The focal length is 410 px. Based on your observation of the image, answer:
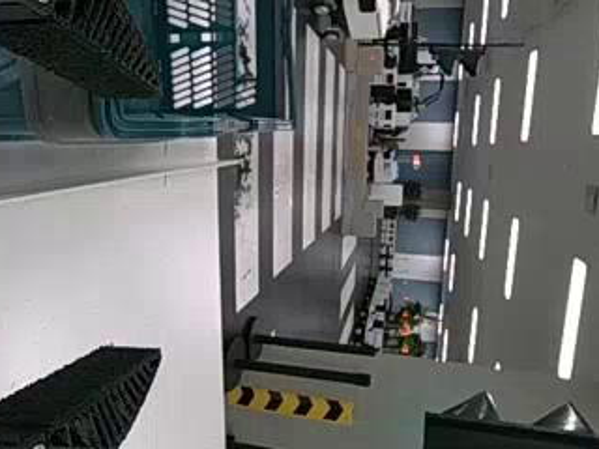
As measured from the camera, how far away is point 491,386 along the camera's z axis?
267.9 cm

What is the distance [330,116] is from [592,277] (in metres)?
3.34

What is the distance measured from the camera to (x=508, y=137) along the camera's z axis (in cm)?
666.5

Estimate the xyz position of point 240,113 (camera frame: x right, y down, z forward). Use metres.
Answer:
(-0.066, -0.126, 0.461)

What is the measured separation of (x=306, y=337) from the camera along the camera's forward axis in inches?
183.36

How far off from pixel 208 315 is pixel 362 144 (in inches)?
274.45

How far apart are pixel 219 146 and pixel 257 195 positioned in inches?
25.83

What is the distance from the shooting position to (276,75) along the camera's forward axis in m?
0.43

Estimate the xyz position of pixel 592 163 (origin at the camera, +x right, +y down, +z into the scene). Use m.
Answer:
(2.684, -0.558, 3.576)

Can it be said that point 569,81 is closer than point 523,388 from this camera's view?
No

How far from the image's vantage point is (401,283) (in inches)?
480.28

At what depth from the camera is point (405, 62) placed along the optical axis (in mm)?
9061

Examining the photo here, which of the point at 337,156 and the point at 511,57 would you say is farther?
the point at 511,57

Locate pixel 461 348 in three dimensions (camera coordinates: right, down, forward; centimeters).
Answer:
(380.9, 293.2, 937.1)

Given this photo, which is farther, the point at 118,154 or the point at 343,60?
the point at 343,60

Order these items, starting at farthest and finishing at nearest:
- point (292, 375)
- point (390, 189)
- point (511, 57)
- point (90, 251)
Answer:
point (390, 189) → point (511, 57) → point (292, 375) → point (90, 251)

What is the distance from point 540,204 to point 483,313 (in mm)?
3369

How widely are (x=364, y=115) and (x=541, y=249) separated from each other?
3.87 metres

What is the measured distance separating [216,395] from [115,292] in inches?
13.05

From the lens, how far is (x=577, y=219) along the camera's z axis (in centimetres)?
382.1

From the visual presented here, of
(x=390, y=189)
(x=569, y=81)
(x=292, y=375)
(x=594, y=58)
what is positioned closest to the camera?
(x=292, y=375)

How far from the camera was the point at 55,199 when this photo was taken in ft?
1.15

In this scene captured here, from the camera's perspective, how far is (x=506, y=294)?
619.2cm
